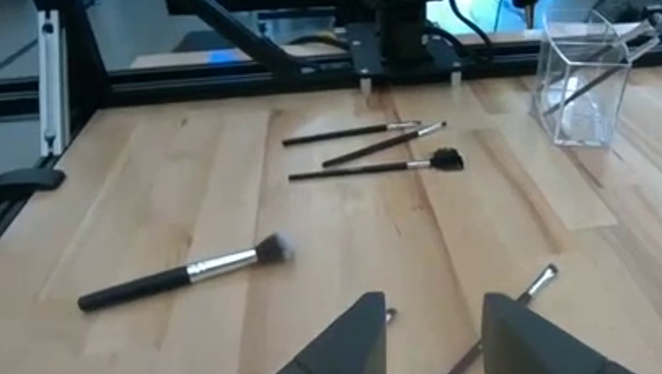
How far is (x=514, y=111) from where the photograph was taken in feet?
1.80

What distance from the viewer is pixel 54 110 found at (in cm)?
55.8

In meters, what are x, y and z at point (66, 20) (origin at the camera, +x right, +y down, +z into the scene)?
(-0.266, -0.167, 0.583)

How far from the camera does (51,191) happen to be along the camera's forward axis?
48.4cm

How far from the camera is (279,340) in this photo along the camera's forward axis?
0.31 metres

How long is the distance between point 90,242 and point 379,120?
0.29 meters

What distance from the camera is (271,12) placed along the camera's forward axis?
0.93 meters

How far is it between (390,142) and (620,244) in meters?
0.23

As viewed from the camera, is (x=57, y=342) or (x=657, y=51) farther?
(x=657, y=51)

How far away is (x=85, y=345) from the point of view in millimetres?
324

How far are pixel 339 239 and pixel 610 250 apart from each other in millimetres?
193

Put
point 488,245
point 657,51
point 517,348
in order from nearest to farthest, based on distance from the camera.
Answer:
point 517,348
point 488,245
point 657,51

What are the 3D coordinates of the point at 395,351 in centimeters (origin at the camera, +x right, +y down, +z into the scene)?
(3.7, 9.4, 29.4)

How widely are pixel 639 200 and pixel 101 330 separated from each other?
0.40 meters

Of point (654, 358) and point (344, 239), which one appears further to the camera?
point (344, 239)

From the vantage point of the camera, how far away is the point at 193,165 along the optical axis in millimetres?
504

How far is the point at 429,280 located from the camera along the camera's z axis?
0.34m
